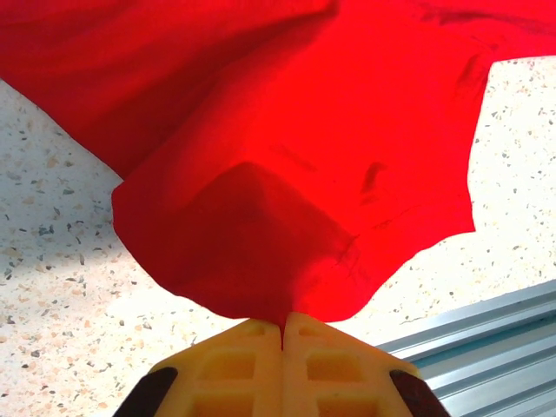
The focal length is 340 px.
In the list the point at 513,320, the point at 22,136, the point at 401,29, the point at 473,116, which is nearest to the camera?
the point at 22,136

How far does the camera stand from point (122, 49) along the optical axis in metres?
0.123

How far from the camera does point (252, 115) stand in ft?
0.450

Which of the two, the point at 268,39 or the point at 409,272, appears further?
the point at 409,272

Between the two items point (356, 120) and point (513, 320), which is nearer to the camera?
point (356, 120)

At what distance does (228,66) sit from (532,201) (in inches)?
7.88

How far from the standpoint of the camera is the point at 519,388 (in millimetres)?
242

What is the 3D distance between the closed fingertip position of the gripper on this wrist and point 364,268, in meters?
0.090

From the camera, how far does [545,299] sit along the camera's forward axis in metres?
0.234

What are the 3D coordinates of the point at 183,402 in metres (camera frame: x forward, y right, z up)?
(0.055, -0.015, -0.032)

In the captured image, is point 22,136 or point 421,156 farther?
point 421,156

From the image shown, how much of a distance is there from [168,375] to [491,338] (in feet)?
0.778

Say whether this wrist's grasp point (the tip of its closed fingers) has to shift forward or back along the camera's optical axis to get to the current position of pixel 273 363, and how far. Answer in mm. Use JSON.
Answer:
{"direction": "back", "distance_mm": 28}

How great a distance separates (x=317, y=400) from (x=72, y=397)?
0.465 ft

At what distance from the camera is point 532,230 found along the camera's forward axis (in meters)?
0.214

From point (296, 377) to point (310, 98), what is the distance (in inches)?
4.61

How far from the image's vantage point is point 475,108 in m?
0.177

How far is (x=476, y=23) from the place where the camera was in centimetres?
16.6

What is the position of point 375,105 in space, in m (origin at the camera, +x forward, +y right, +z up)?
(0.159, 0.046, 0.048)

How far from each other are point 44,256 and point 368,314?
15.8 centimetres

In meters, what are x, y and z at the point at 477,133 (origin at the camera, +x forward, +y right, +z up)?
(0.186, 0.110, 0.041)

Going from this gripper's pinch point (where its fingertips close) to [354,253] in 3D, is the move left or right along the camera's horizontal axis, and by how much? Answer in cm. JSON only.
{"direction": "right", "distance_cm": 3.7}

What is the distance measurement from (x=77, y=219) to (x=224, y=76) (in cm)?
8.2

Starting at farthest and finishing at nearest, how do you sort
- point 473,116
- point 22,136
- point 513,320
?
point 513,320 > point 473,116 > point 22,136

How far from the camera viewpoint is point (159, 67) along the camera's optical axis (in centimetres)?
12.9

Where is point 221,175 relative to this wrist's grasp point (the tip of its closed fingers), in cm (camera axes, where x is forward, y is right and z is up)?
(4.5, -2.4, 4.7)

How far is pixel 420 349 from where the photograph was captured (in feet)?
0.674
